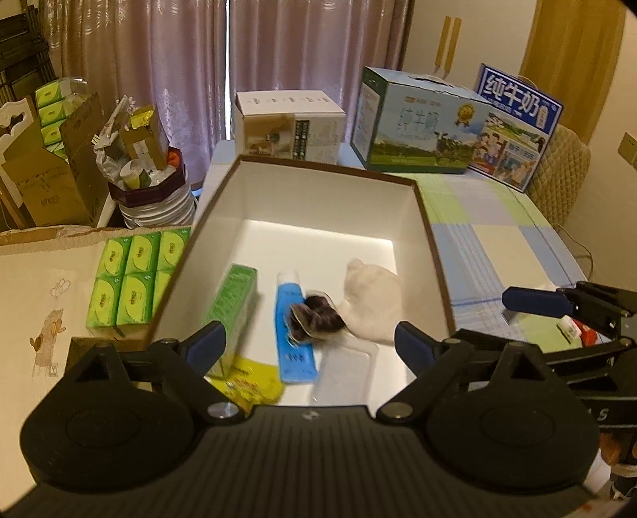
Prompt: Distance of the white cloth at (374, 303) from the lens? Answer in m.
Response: 0.315

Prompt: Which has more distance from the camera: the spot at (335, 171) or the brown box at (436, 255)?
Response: spot at (335, 171)

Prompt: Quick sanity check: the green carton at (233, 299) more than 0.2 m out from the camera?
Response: yes

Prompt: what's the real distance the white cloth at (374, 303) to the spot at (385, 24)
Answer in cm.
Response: 130.6

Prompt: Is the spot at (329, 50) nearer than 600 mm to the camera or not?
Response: no

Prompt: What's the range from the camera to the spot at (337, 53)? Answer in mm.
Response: 1149

